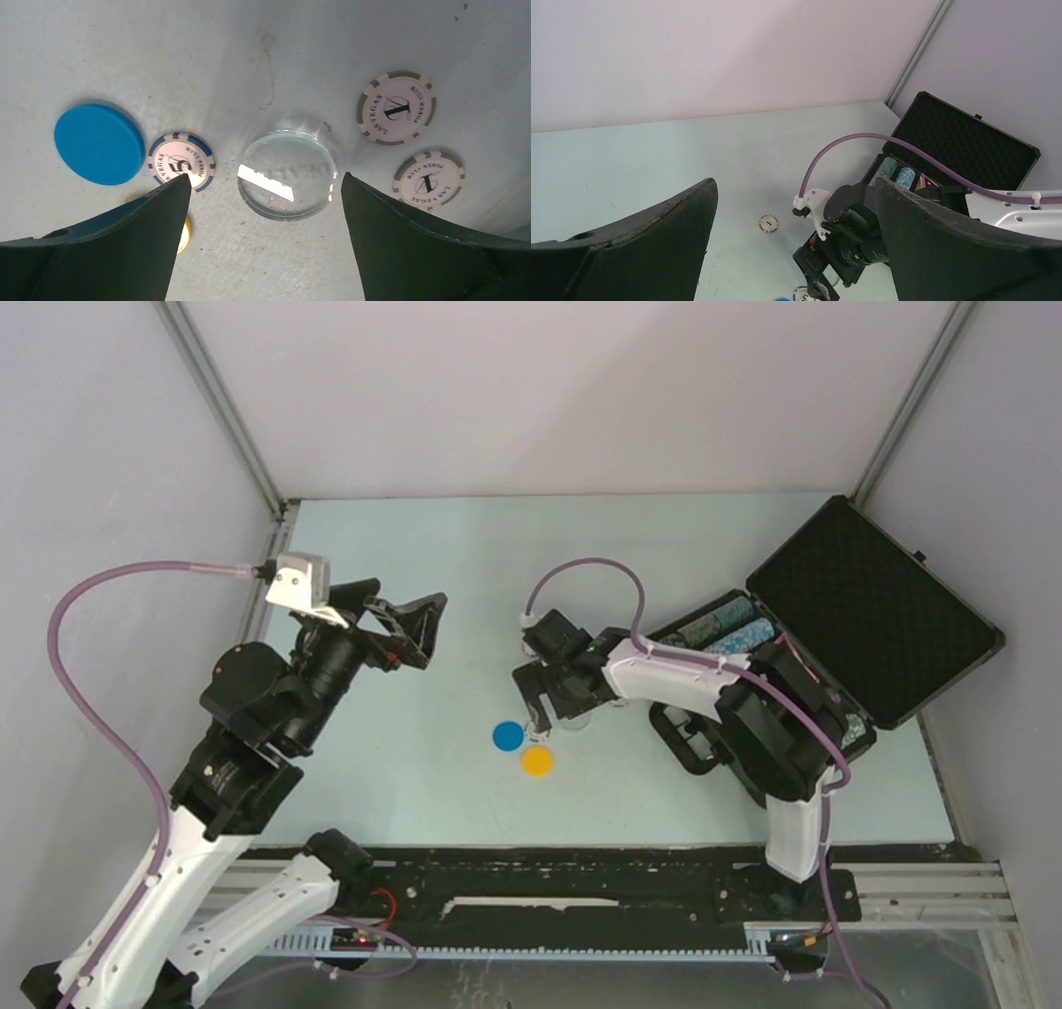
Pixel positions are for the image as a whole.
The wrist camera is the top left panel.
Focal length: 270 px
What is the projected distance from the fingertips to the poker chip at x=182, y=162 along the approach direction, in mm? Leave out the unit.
13
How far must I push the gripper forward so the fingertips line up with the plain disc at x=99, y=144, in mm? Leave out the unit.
19
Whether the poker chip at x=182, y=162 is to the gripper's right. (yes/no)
No.
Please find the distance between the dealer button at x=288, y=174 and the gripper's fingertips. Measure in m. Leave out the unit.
0.018
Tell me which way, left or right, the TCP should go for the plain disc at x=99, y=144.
left
